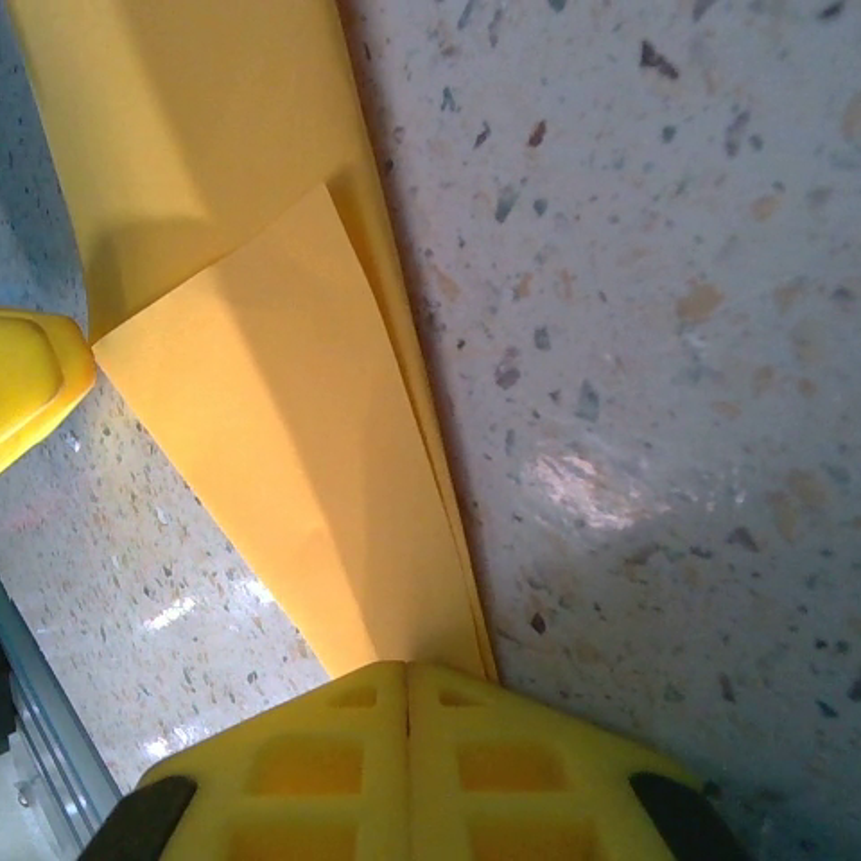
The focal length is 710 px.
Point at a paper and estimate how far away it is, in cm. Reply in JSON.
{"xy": [260, 375], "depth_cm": 10.0}
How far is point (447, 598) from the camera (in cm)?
8.5
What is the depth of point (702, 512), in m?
0.06
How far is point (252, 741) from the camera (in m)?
0.07
